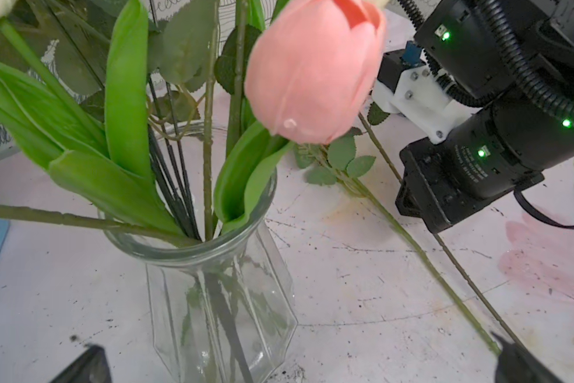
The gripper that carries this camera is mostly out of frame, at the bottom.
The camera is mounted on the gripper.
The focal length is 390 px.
| shift to point the fingers at the bloom at x=317, y=55 | right: 0.3 centimeters, up: 6.5 centimeters |
| gripper advance to level with the bloom at x=317, y=55 | 2.8 centimeters |
